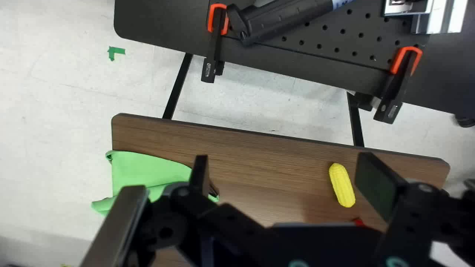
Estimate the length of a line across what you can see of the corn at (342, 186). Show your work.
Physical span ≈ 9.2 cm
Endpoints: (334, 162), (349, 207)
Span in the image = sqrt((349 - 334)^2 + (207 - 162)^2) = 47 px
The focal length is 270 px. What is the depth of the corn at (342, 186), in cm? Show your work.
Distance from the camera = focal length * physical span / span in the image = 270 * 9.2 / 47 = 52.9 cm
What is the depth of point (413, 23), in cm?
39.6
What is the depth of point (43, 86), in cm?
135.2
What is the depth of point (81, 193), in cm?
158.0
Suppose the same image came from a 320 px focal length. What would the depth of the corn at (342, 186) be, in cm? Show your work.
Distance from the camera = focal length * physical span / span in the image = 320 * 9.2 / 47 = 62.6 cm
